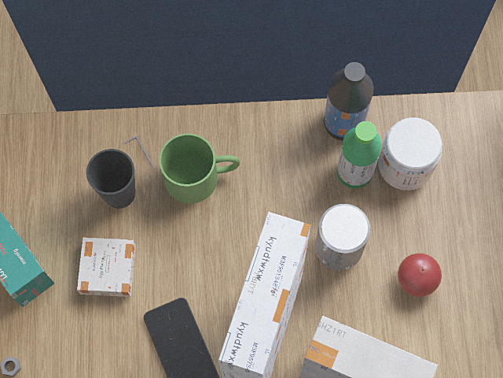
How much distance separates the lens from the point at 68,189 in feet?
5.124

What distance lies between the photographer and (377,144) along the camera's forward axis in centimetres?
143.8

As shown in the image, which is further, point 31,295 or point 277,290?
point 31,295

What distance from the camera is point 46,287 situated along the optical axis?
150.1cm

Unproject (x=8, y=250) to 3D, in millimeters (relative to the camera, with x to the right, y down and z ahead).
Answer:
(-356, 89, 1447)

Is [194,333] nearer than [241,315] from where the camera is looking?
No

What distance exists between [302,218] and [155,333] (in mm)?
287

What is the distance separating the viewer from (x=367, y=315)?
1.495m

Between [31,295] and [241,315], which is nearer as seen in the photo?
[241,315]

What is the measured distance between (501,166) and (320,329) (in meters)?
0.471

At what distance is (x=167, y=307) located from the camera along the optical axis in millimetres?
1492

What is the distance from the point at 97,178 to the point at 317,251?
0.352 metres

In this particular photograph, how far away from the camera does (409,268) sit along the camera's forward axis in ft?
4.789

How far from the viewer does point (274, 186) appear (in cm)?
156.1

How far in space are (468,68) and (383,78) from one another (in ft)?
1.315

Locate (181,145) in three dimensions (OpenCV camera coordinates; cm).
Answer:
(-10.8, -6.8, 153.4)

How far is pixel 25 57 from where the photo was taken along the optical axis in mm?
2560
